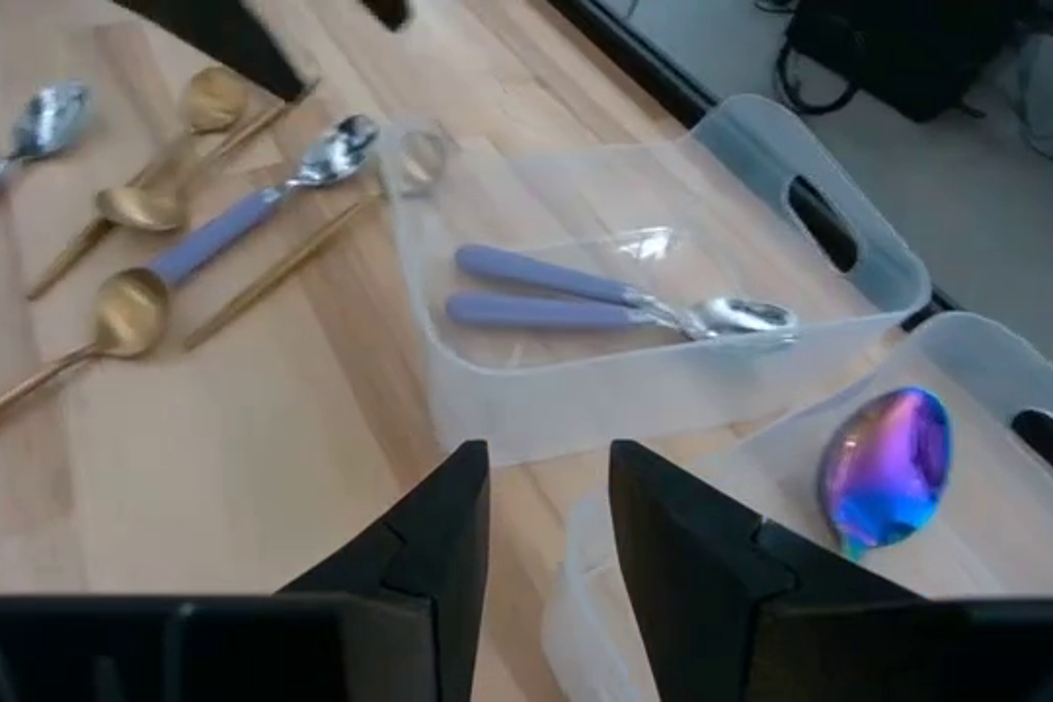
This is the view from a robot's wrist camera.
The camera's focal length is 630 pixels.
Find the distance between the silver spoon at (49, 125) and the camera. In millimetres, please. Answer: 328 mm
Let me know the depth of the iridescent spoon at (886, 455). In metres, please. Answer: 0.236 m
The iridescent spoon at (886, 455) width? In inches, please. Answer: 2.1 in
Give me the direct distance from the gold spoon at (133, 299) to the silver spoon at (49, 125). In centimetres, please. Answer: 14.1 cm
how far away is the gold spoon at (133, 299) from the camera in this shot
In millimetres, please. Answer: 265 mm
